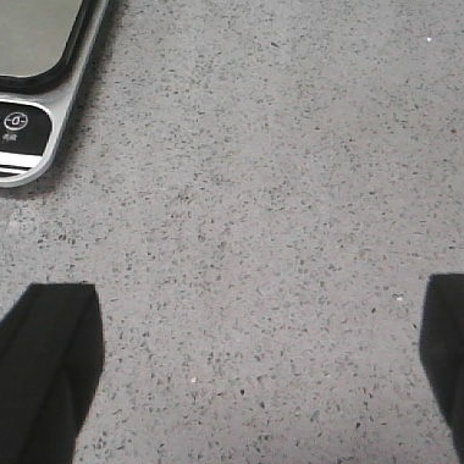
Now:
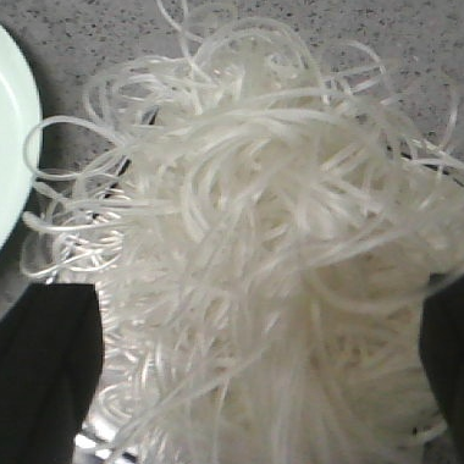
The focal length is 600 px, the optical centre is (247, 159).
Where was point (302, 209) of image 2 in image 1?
out of view
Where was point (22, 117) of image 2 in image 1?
out of view
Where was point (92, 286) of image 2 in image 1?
on the gripper
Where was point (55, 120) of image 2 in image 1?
out of view
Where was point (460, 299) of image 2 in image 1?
on the gripper
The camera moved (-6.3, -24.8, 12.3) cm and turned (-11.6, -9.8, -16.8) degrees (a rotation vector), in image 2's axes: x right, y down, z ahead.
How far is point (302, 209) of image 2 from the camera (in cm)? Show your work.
In image 1: out of view, so can't triangulate
Depth ≈ 15.8 cm
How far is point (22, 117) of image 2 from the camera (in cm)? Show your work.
In image 1: out of view, so can't triangulate
Depth ≈ 26.2 cm
